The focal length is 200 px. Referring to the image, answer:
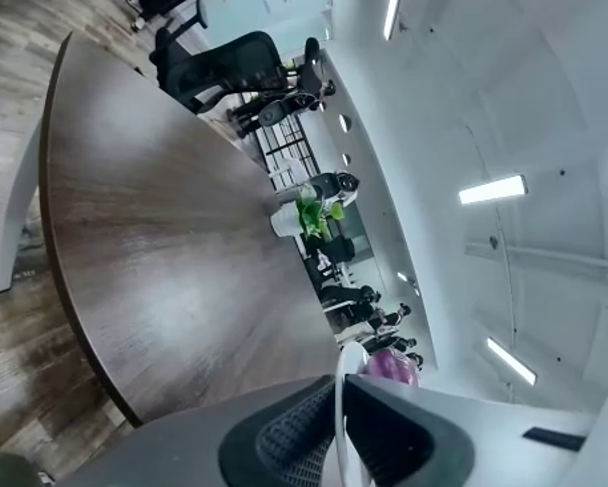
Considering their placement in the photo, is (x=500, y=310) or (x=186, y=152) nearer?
(x=186, y=152)

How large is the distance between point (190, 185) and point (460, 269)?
499.3cm

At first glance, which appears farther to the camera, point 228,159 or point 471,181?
point 471,181

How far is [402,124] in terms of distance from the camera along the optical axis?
146.19 inches

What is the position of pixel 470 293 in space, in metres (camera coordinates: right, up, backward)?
(3.854, -1.051, -3.621)

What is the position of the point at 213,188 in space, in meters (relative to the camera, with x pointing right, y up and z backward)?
(-0.183, 0.114, -0.402)

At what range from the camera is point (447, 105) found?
9.400 feet

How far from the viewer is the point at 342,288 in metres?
2.59

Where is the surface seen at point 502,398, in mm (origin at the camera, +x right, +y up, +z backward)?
(4071, -3113, -2153)

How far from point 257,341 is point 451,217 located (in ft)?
15.33

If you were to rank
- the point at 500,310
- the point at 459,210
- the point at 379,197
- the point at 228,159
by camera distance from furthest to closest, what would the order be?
1. the point at 379,197
2. the point at 459,210
3. the point at 500,310
4. the point at 228,159

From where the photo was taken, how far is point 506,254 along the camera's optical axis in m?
1.98

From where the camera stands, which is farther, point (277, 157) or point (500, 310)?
point (277, 157)

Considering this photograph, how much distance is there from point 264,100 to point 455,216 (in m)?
4.18

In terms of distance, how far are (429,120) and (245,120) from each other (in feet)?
11.48

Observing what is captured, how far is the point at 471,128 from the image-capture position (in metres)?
2.54

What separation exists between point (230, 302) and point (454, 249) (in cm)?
475.1

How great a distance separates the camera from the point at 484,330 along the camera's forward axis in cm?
310.8

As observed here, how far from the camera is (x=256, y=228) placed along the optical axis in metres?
0.55

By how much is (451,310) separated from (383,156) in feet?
12.54

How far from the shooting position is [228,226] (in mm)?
403

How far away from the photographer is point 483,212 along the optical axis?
2.81 m

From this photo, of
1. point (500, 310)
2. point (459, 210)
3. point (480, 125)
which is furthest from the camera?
point (459, 210)
